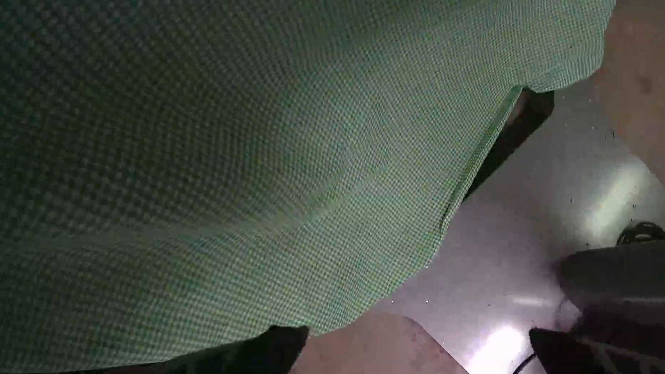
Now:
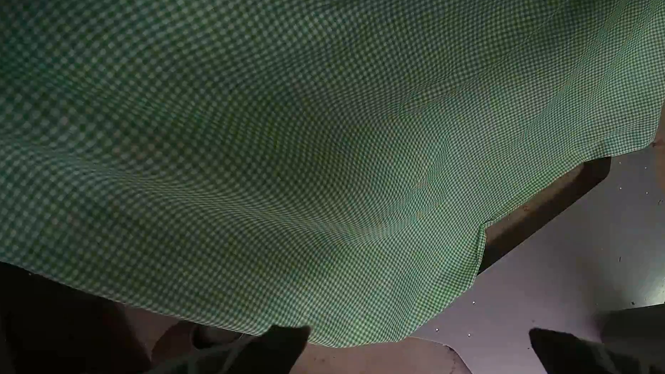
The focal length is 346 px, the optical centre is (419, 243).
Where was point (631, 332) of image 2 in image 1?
[590, 277]
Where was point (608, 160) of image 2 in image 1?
[552, 94]
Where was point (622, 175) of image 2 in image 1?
[566, 109]
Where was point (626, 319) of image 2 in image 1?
[583, 264]
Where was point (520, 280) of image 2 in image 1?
[472, 235]
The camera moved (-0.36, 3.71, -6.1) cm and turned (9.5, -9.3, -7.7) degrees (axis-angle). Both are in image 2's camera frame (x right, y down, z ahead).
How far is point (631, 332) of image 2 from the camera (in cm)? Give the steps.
Match in image 1: (590, 277)
Lens distortion: too large to triangulate
Depth ≈ 53.2 cm
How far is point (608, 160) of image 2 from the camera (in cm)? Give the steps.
Match in image 1: (552, 94)
Lens distortion: too large to triangulate
Depth ≈ 70.9 cm
